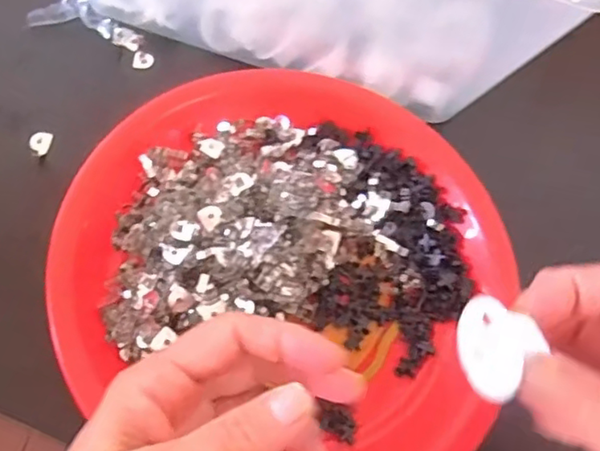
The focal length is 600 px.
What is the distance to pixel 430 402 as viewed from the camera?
311mm

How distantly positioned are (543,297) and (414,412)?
0.11 metres

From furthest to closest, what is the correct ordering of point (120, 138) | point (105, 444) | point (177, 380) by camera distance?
point (120, 138), point (177, 380), point (105, 444)

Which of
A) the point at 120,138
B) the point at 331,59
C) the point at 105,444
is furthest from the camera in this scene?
the point at 331,59

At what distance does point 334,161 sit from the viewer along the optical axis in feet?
1.14

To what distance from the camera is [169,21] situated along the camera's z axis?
36.8cm

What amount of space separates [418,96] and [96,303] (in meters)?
0.22

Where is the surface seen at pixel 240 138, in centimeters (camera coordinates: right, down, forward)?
(-3.6, -5.1, 34.8)

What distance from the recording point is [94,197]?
0.31 m

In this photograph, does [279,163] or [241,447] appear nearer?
[241,447]

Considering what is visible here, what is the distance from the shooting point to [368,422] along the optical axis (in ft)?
1.01

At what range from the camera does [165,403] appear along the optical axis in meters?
0.22

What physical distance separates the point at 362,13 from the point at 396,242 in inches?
5.55

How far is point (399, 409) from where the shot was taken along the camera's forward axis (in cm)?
31.2

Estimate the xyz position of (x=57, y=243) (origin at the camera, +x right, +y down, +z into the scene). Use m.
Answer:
(-0.123, 0.010, 0.292)

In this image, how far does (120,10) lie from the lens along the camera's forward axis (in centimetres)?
36.6

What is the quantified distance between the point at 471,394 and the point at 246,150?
0.560ft

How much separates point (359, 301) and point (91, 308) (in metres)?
0.14

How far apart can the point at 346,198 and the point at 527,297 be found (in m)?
0.14

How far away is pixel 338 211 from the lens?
343 millimetres

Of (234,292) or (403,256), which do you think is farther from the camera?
(403,256)

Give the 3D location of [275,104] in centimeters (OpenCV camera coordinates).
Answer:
(-1.6, -7.2, 35.4)

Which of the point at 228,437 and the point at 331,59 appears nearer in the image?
the point at 228,437
